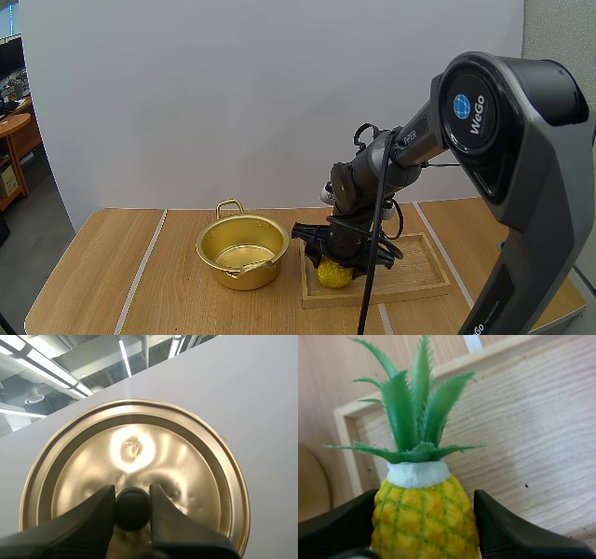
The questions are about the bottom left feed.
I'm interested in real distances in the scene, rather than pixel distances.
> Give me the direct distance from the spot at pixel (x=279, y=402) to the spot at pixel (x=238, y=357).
10.4 cm
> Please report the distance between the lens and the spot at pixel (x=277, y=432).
27.9 cm
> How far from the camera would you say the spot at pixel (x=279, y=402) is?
29.3 cm
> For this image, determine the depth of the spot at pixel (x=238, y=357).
31.7 cm
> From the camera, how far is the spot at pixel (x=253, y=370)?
31.0 cm
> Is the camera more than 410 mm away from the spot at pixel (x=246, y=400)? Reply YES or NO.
NO
